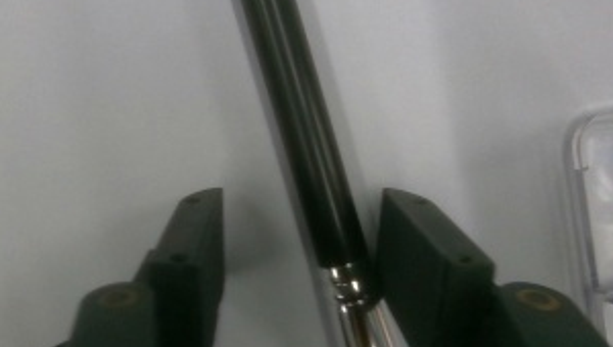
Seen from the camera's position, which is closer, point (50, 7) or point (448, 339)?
point (448, 339)

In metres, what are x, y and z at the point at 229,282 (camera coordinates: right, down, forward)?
(-0.019, 0.027, 0.109)

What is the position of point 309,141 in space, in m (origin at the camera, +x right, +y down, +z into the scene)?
(0.000, -0.006, 0.088)

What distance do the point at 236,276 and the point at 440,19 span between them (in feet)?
0.26

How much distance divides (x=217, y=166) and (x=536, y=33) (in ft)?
0.28

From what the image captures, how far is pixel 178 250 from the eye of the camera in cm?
6.7

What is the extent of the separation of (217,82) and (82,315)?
67 millimetres

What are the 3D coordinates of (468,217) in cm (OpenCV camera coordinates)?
(4.0, 1.1, 11.5)

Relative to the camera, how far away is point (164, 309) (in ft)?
0.21

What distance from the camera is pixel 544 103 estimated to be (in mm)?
116

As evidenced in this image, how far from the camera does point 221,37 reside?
0.354 ft

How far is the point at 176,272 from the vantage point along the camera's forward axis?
6.4 cm

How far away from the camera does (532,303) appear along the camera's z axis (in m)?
0.06

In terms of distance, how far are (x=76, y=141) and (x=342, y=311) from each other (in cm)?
7.5

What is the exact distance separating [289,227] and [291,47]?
1.74 inches

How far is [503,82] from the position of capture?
11.4cm

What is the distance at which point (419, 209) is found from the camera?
0.09 metres

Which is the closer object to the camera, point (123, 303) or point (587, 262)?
point (123, 303)

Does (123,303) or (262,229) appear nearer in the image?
(123,303)

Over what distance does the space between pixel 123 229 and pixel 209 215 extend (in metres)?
0.04

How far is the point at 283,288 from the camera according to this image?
11.1 cm
